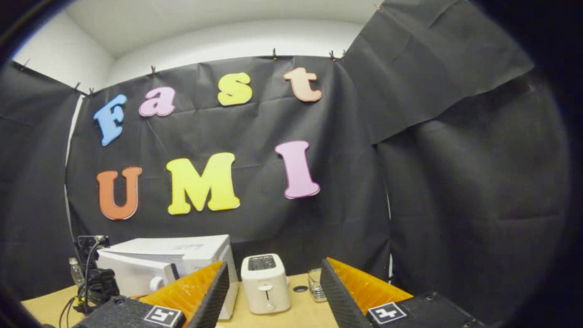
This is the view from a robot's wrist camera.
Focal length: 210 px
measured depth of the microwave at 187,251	46.3 cm
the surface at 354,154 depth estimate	100.1 cm
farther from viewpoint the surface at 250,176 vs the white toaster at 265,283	the surface at 250,176
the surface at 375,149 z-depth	100.9 cm
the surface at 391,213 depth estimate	88.5 cm
